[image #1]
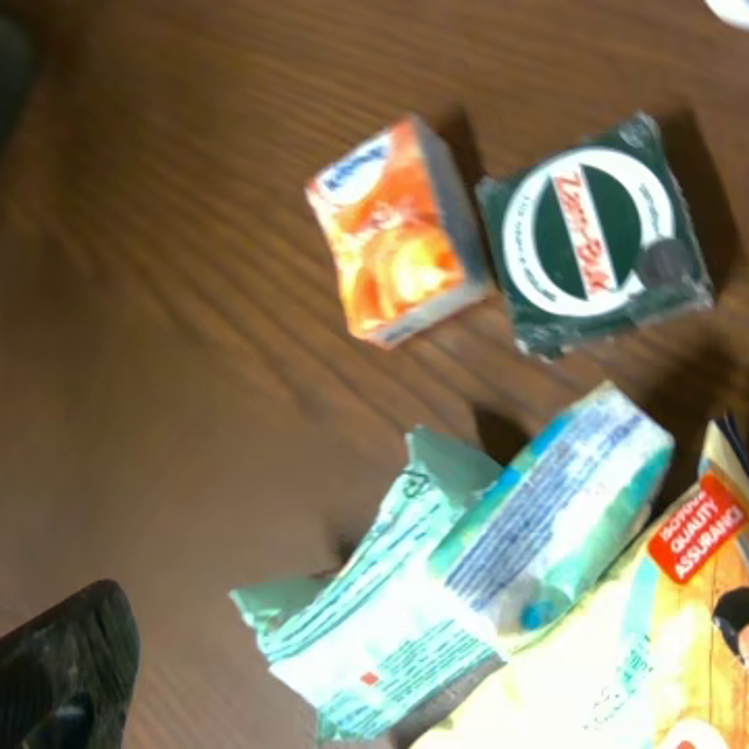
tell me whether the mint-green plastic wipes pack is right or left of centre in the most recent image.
Right
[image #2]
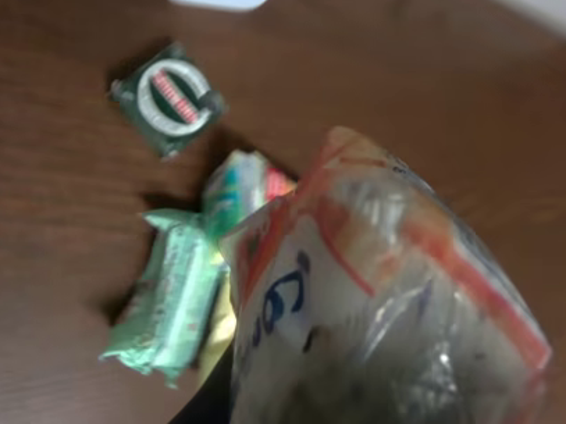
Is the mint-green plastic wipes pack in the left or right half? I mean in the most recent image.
Left
